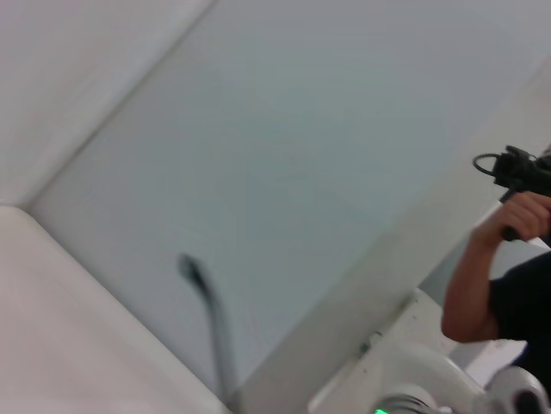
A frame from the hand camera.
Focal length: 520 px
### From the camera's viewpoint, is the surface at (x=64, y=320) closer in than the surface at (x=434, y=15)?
Yes.

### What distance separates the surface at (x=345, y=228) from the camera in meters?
0.706 metres.

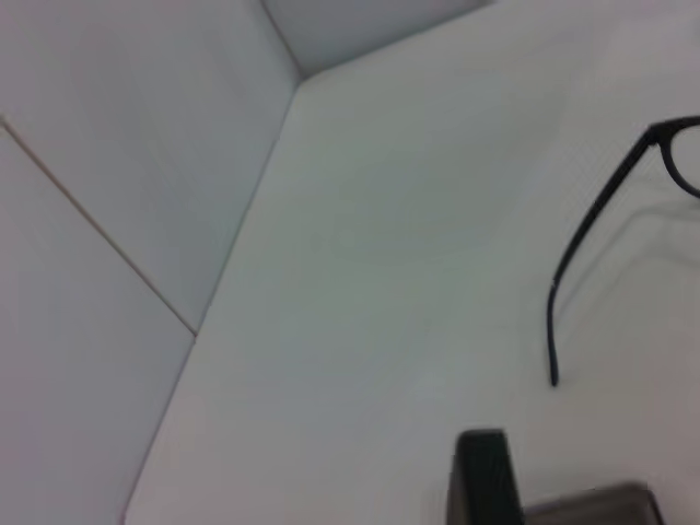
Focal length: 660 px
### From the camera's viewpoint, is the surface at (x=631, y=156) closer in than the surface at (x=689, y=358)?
No.

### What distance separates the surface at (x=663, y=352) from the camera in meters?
0.316 metres.

